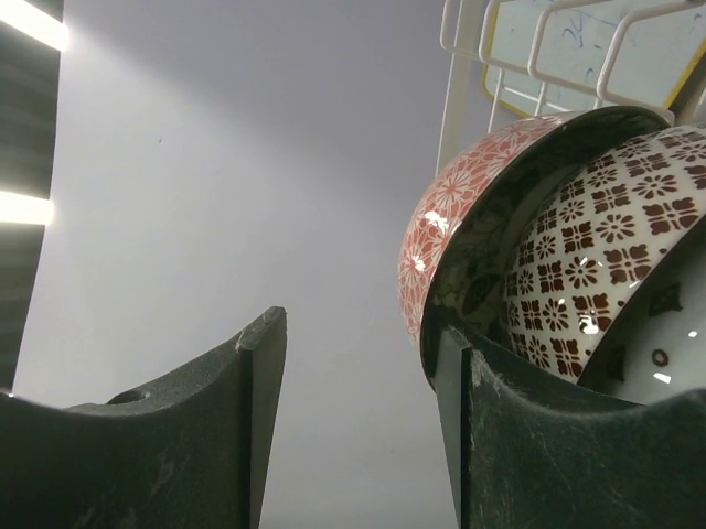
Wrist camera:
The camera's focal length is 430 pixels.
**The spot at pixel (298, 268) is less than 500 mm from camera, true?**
No

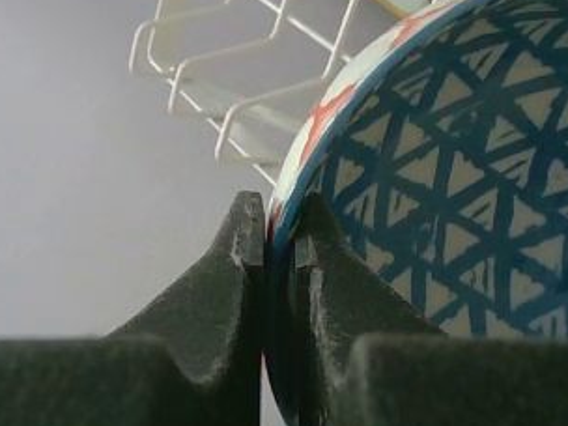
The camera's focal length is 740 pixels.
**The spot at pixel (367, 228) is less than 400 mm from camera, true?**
Yes

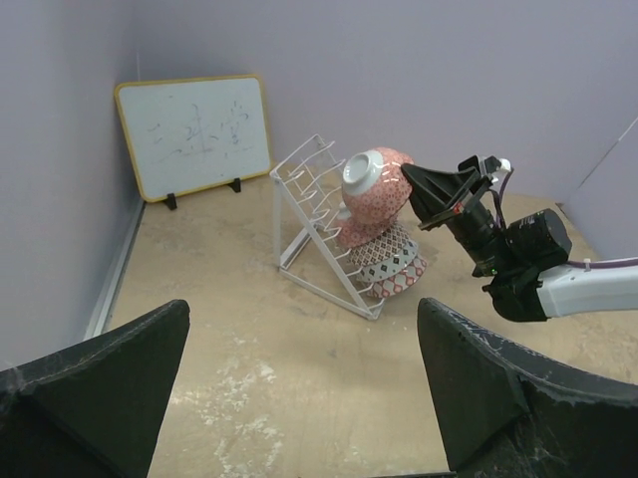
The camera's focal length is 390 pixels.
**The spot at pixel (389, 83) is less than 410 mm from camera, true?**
No

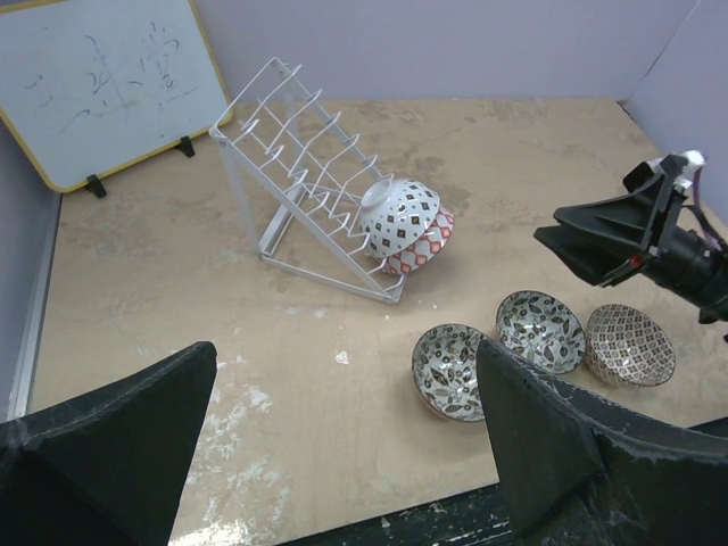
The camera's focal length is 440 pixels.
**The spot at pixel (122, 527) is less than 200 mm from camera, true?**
Yes

